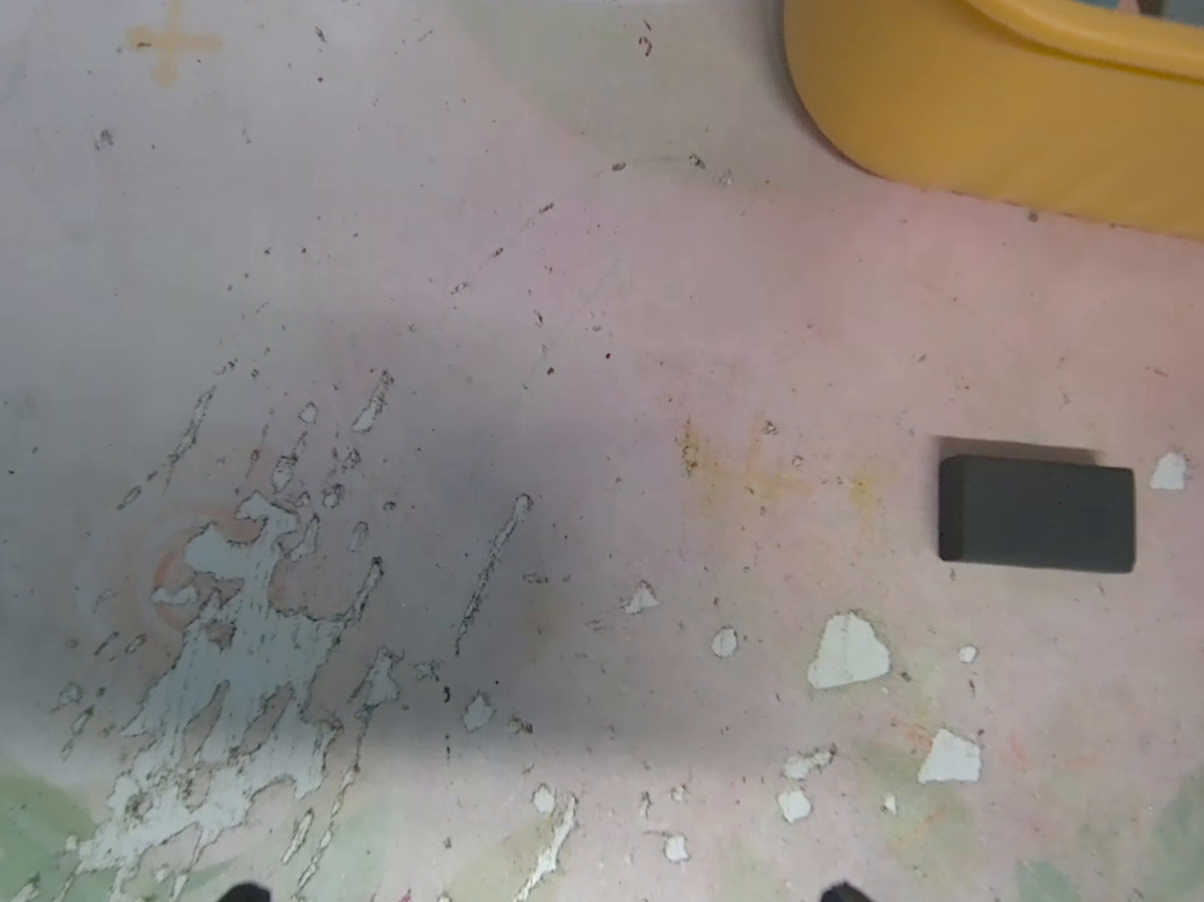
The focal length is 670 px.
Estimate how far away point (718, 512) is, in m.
0.170
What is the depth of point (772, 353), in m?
0.174
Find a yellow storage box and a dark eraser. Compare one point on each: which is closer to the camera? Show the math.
Yellow storage box: pixel (990, 88), depth ≈ 13.3 cm
Dark eraser: pixel (1023, 511), depth ≈ 16.5 cm
Comparison: 13.3 < 16.5
Closer: yellow storage box
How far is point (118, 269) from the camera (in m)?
0.169
